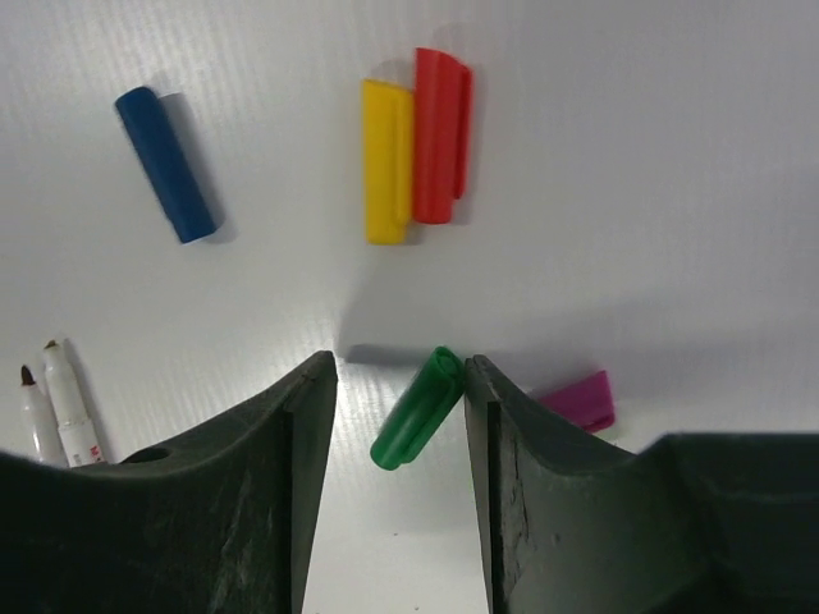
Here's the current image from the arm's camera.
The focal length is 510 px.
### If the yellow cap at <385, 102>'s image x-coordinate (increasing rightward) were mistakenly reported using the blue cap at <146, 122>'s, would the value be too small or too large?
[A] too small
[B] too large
A

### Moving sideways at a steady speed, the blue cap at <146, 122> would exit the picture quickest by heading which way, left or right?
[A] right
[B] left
B

